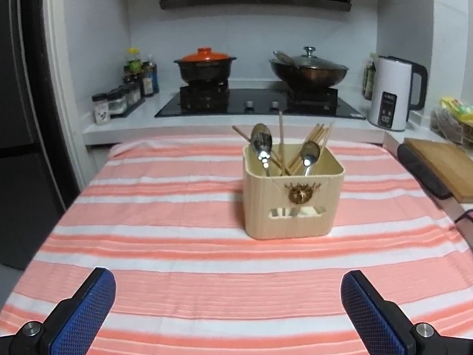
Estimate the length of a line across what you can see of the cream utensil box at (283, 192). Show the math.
True size ≈ 16.1 cm
Endpoints: (243, 192), (340, 192)
Size in the image = 340 - 243 = 97 px
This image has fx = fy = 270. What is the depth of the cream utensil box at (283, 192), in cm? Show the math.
Depth = focal length · true size / size in the image = 270 · 16.1 / 97 = 44.8 cm
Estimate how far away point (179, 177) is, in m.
0.648
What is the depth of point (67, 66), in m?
0.698
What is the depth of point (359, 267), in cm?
39.0
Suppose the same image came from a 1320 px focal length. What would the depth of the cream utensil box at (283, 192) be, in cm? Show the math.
Depth = focal length · true size / size in the image = 1320 · 16.1 / 97 = 219.1 cm
